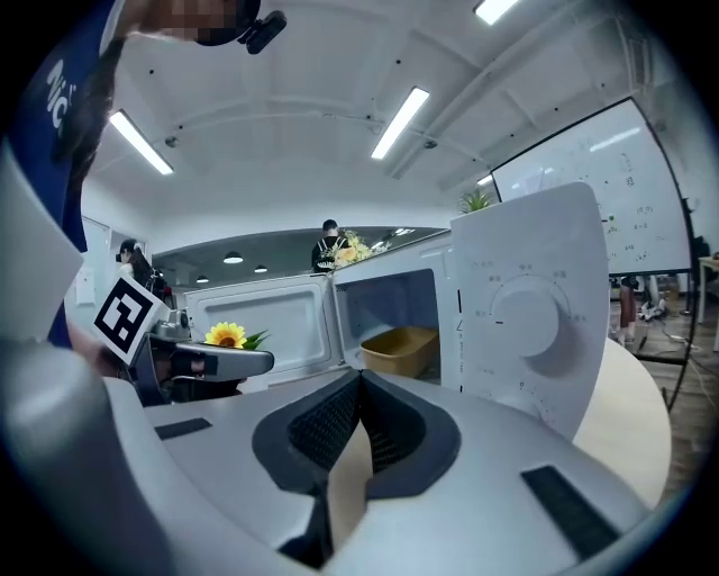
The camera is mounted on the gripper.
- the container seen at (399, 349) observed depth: 37.6 cm
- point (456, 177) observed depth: 360.9 cm
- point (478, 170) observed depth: 323.4 cm
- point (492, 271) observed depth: 9.3 cm
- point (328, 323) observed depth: 40.7 cm
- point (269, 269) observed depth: 345.8 cm
